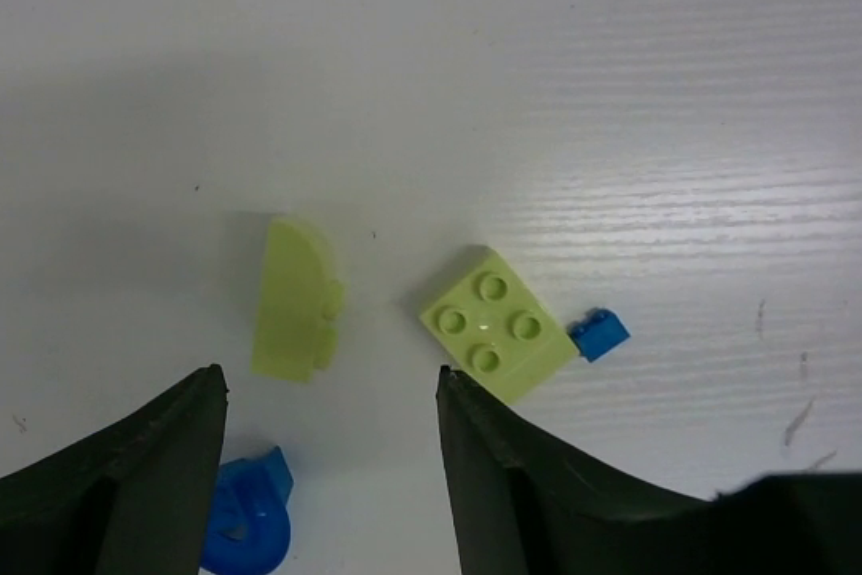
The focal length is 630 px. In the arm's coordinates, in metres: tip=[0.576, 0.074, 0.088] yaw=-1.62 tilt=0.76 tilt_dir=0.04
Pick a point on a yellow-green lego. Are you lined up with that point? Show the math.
Yellow-green lego: pixel (487, 320)
Where the gripper would land if it went straight down: (354, 335)
Error right in the image: about 0.043 m
Error up in the image: about 0.008 m
Image right, in the arm's axes = (cos(yaw), sin(yaw)) = (cos(-1.62), sin(-1.62)) = (-0.049, -0.999)
Image up, in the arm's axes = (-sin(yaw), cos(yaw)) = (0.999, -0.049)
Move = error right * image right + error up * image up = 0.043 * (-0.049, -0.999) + 0.008 * (0.999, -0.049) = (0.006, -0.043) m
New position = tip + move = (0.576, 0.074) + (0.006, -0.043) = (0.582, 0.031) m
Distance to move = sqrt(0.006^2 + (-0.043)^2) = 0.043 m
Lined up (within 0.02 m)? 0.043 >= 0.02, so no
